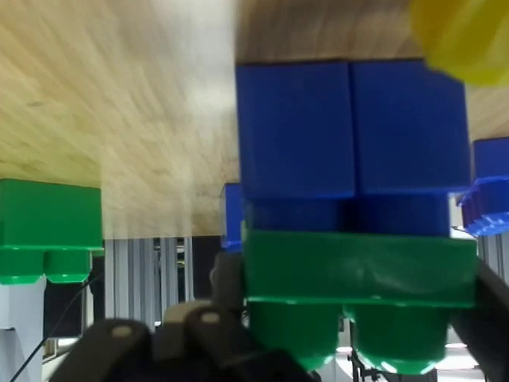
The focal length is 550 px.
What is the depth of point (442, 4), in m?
0.085
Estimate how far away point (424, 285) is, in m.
0.139
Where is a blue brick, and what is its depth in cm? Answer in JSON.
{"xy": [352, 129], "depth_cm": 14.4}
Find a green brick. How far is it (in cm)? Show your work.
Pixel: (359, 268)
Opposite edges: (247, 298), (468, 307)
Apparent size = √((468 - 247)² + (307 - 298)²) = 221 px
Physical size ≈ 5.7 cm
Depth = focal length · physical size / apparent size = 550 · 5.7 / 221 = 14.2 cm
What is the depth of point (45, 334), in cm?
133.4
